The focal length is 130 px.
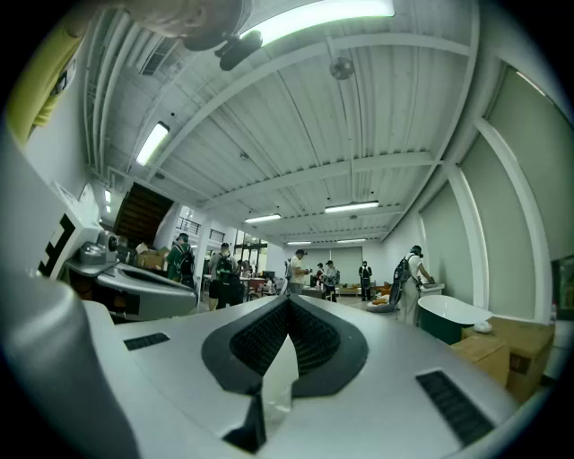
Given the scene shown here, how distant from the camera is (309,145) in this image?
1.88 meters

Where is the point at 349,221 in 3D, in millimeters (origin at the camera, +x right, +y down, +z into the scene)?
(2153, -222, 4500)

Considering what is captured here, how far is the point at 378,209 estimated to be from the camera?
338.8 centimetres

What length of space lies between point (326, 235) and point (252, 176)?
378.1cm

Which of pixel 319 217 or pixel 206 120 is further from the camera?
pixel 319 217

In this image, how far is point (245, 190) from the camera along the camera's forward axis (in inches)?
115.34

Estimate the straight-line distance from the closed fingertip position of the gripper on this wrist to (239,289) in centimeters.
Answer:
202.3

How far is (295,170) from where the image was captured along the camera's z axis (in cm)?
245.5

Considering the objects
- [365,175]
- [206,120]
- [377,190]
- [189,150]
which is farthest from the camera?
[377,190]

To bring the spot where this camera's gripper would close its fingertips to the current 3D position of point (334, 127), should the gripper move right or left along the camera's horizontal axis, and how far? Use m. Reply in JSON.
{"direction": "right", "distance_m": 0.649}

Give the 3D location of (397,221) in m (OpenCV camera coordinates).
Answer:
(3.472, -0.200, 3.592)

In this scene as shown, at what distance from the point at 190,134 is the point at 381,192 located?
398.5cm

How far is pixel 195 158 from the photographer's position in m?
2.09

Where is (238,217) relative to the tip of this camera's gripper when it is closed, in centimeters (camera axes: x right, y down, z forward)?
(-172.7, -43.0, 444.4)

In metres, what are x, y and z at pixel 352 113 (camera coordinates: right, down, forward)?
(0.818, -1.447, 1.302)

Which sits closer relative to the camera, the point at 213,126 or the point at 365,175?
the point at 213,126

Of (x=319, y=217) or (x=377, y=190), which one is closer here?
(x=377, y=190)

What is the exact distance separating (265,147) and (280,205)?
191.5 cm

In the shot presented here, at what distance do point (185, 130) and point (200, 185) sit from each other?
1800 mm

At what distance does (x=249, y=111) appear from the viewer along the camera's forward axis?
1.37 meters

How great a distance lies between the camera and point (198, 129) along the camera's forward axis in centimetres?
154.3

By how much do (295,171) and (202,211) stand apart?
3.04 meters

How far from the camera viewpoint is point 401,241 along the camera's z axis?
11.801 feet

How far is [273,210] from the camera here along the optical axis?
4039 millimetres

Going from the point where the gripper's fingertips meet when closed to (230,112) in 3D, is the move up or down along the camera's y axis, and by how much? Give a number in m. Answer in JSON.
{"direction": "up", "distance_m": 1.558}

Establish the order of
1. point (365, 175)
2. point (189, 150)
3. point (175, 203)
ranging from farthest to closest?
point (175, 203) > point (365, 175) > point (189, 150)

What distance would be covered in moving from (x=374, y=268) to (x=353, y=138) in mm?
4918
